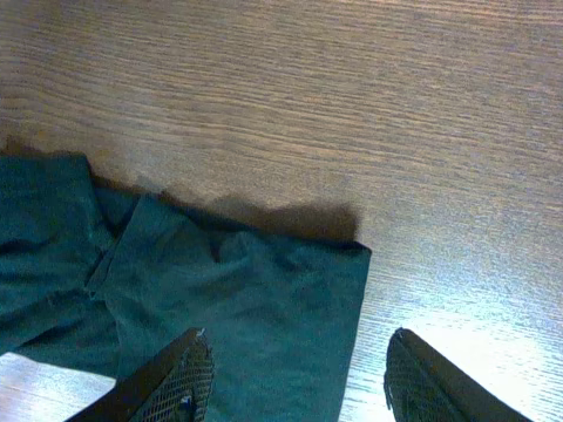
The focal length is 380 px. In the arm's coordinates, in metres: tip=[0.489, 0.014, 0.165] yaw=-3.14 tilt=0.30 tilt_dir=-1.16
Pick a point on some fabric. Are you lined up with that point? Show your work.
Fabric: pixel (79, 270)
Spot straight below the gripper: (329, 222)
Error right in the picture ≈ -0.178 m
Error up in the picture ≈ -0.038 m
Picture right, in the arm's axes = (cos(yaw), sin(yaw)) = (cos(-3.14), sin(-3.14)) = (-1.000, -0.002)
Picture up, in the arm's axes = (-sin(yaw), cos(yaw)) = (0.002, -1.000)
Move = error right × picture right + error up × picture up = -0.178 × (-1.000, -0.002) + (-0.038) × (0.002, -1.000) = (0.178, 0.038) m
Target = tip + move = (0.489, 0.014) + (0.178, 0.038) = (0.667, 0.052) m
Distance to move = √(0.178² + 0.038²) = 0.182 m
Lined up (within 0.02 m)? 0.182 ≥ 0.02, so no
